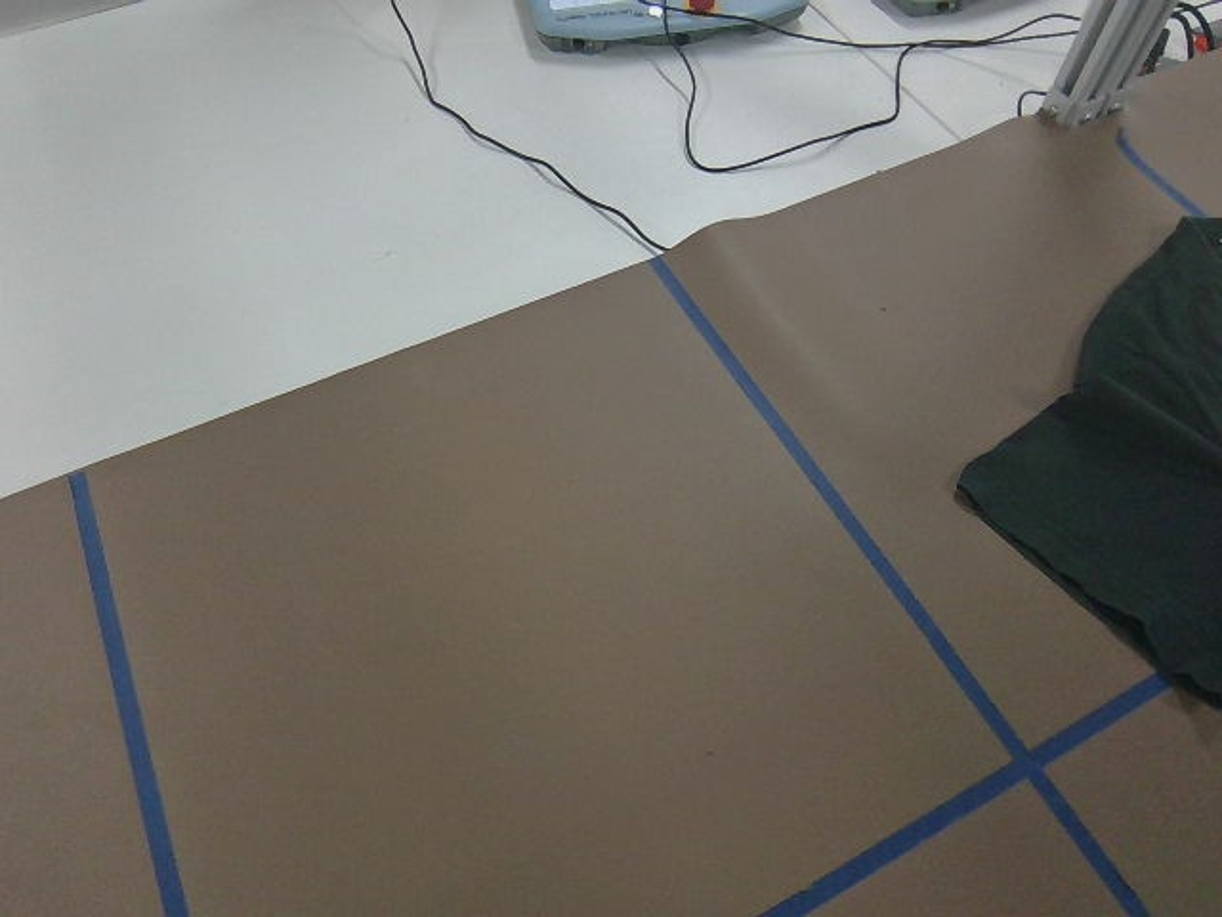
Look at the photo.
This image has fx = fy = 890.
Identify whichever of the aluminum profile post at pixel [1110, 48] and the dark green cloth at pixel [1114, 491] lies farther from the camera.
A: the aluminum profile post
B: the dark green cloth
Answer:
A: the aluminum profile post
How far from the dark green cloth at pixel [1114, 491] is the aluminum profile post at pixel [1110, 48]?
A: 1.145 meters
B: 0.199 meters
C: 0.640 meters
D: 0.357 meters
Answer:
D: 0.357 meters
